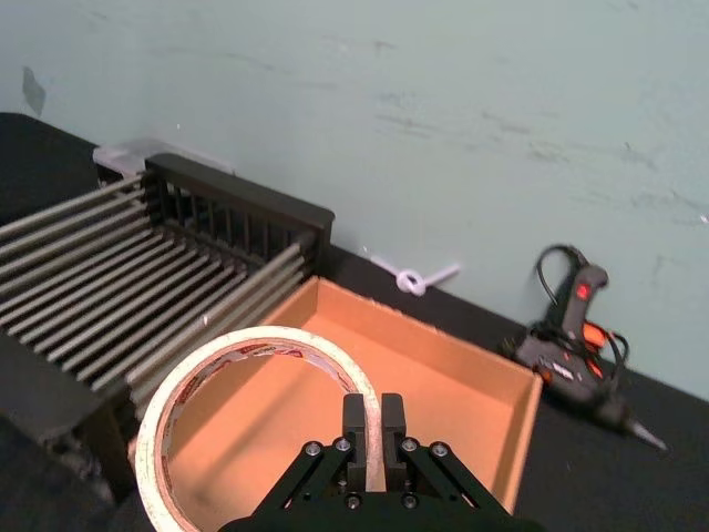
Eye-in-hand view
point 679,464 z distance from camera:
0.316 metres
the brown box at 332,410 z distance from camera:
0.320 metres
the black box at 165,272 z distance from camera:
0.414 metres
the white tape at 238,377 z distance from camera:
0.321 metres
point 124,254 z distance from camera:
0.429 metres
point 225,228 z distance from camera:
0.460 metres
